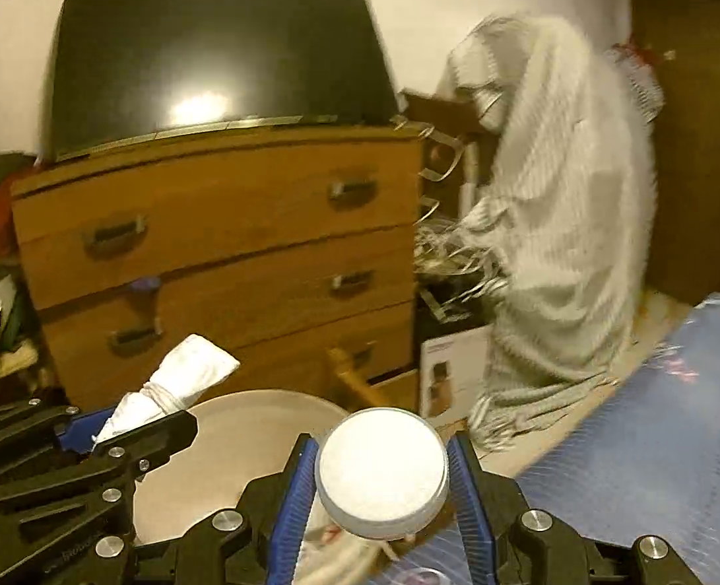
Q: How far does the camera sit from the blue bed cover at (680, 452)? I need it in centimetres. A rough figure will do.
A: 35
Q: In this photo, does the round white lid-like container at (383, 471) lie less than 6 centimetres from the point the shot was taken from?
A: no
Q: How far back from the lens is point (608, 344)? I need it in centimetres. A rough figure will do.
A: 127
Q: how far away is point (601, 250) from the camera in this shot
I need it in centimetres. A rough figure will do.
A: 121
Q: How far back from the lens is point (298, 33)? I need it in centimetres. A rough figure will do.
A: 85
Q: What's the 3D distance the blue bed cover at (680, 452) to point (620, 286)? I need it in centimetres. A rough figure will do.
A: 112
